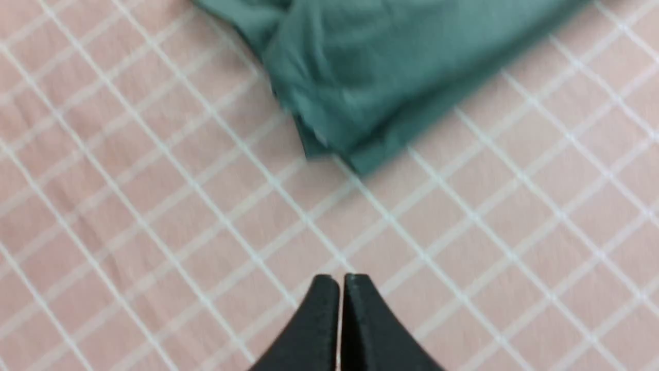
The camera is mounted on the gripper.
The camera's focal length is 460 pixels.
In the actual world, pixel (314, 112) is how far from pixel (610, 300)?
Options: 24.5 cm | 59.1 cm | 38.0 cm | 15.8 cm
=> 24.5 cm
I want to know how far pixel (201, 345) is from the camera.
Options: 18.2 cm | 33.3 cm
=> 33.3 cm
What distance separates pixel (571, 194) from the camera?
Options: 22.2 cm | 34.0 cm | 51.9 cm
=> 34.0 cm
